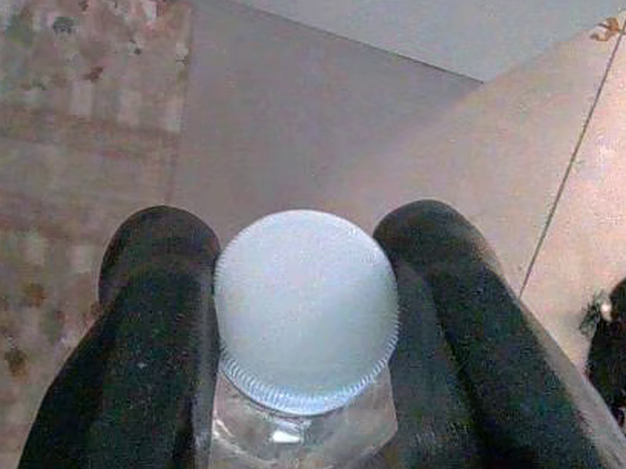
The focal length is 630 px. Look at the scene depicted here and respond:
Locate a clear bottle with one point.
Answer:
(307, 319)

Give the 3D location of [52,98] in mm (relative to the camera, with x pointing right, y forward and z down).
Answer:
(-278, 646, -145)

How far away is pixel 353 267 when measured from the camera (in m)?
0.087

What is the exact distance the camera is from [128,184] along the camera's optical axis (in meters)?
0.658

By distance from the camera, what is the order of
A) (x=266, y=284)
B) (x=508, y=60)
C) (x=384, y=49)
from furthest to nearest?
(x=384, y=49) → (x=508, y=60) → (x=266, y=284)

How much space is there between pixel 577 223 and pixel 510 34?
0.878ft

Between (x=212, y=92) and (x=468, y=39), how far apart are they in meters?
0.270

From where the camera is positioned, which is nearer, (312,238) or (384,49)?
(312,238)

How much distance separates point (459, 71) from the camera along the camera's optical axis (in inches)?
24.72

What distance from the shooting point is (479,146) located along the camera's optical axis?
0.655 metres

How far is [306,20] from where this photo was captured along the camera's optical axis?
0.613 meters

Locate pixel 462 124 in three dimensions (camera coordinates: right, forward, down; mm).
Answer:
(152, 653, -112)

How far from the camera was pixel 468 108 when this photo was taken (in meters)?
0.651

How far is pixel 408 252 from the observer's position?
0.287ft

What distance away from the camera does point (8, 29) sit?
636 mm

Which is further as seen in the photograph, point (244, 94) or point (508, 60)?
point (244, 94)

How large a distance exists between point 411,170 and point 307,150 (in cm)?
10.9

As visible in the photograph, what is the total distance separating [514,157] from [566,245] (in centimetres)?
10.6
